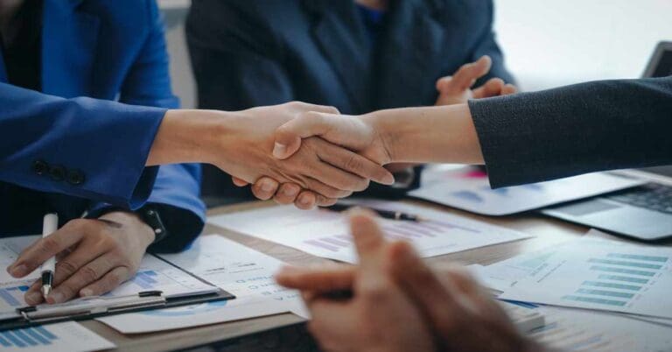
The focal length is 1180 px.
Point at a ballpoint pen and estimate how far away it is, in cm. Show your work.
Location: (379, 212)
Edge pixels: (326, 207), (422, 219)
Size in pixels = sqrt((422 - 326)^2 + (219 - 207)^2) = 97 px
Physical size: about 10.4 cm
Distance = focal length * physical size / size in pixels = 1180 * 10.4 / 97 = 126.5 cm
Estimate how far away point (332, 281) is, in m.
0.877
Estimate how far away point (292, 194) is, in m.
1.238
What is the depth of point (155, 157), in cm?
112.8
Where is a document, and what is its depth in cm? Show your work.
Location: (339, 237)
Edge pixels: (208, 221), (526, 235)
Size in pixels = sqrt((526 - 208)^2 + (235 - 221)^2) = 318 px
Physical size: about 33.2 cm
Distance = focal length * physical size / size in pixels = 1180 * 33.2 / 318 = 123.2 cm
